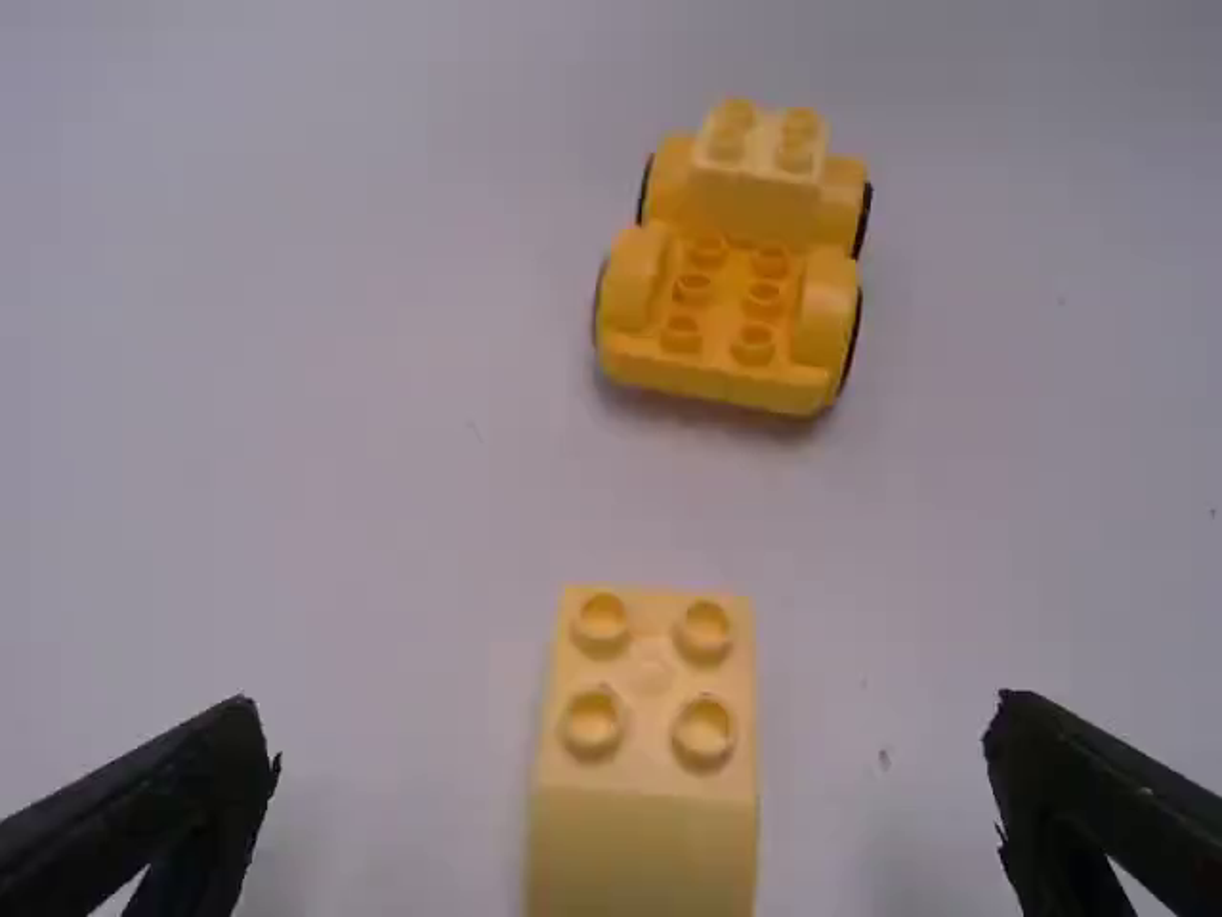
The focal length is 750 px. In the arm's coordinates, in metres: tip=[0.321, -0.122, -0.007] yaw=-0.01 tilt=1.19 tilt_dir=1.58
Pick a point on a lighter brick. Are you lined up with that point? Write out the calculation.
Lighter brick: pixel (758, 165)
Where the gripper would land if lowered vertically: (635, 770)
Gap right in the image ≈ 0.032 m
Gap up in the image ≈ 0.133 m
Image right, in the arm's axes = (cos(yaw), sin(yaw)) = (cos(-0.01), sin(-0.01)) = (1.000, -0.010)
Image up, in the arm's axes = (-sin(yaw), cos(yaw)) = (0.010, 1.000)
Move = gap right × image right + gap up × image up = 0.032 × (1.000, -0.010) + 0.133 × (0.010, 1.000) = (0.033, 0.133) m
New position = tip + move = (0.321, -0.122) + (0.033, 0.133) = (0.354, 0.011) m
Length of the move = √(0.033² + 0.133²) = 0.137 m
Lined up (within 0.02 m)? 0.137 ≥ 0.02, so no
